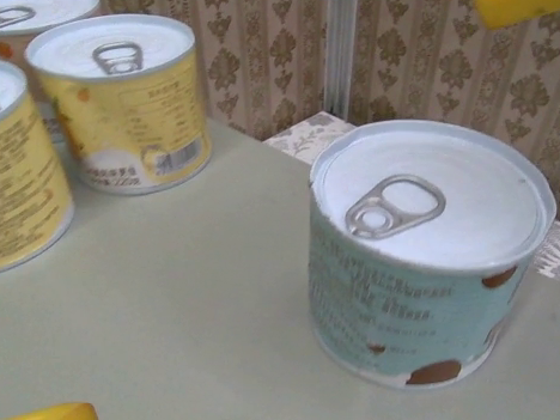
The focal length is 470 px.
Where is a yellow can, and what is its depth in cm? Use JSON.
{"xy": [4, 199], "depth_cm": 18.1}
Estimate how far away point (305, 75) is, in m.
0.962
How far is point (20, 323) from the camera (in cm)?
17.6
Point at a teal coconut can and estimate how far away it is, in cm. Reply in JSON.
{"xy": [432, 217], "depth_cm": 13.6}
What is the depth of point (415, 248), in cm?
12.6
